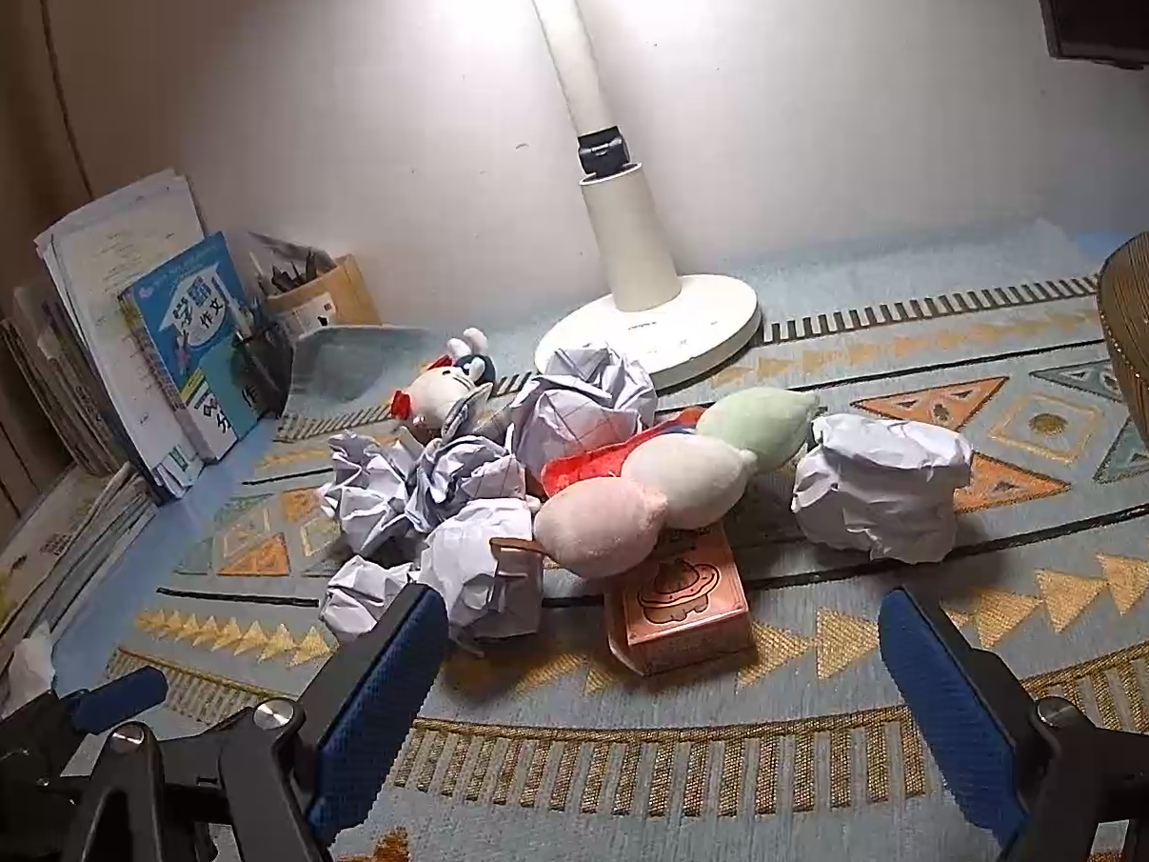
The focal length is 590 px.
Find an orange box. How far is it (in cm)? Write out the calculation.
Position in the image: (677, 611)
Edge pixels: (607, 617), (741, 583)
Apparent size = √((741 − 607)² + (617 − 583)²) = 138 px
Real size ≈ 4.7 cm
Distance from the camera = focal length × real size ÷ apparent size = 590 × 4.7 ÷ 138 = 20.1 cm
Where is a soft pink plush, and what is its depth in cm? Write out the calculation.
Position in the image: (597, 529)
Edge pixels: (575, 572), (621, 477)
Apparent size = √((621 − 575)² + (572 − 477)²) = 106 px
Real size ≈ 3.5 cm
Distance from the camera = focal length × real size ÷ apparent size = 590 × 3.5 ÷ 106 = 19.5 cm
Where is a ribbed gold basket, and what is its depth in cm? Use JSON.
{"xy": [1141, 297], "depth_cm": 19.1}
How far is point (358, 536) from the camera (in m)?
0.257
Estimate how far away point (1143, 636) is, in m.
0.132
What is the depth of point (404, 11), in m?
0.366
